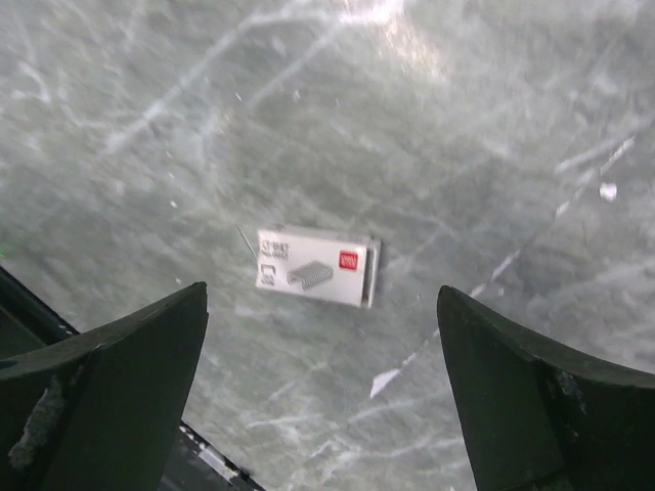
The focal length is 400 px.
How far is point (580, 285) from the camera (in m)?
0.18
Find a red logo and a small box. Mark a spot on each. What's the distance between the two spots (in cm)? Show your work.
Red logo: at (346, 258), depth ≈ 18.5 cm
Small box: at (312, 263), depth ≈ 19.0 cm
Gap across the image ≈ 1.6 cm
Depth gap = 19.0 − 18.5 = 0.5 cm
Total distance = √(gap across the image² + depth gap²) = √(1.6² + 0.5²) = 1.7 cm
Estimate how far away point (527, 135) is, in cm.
17.0
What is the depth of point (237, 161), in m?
0.20
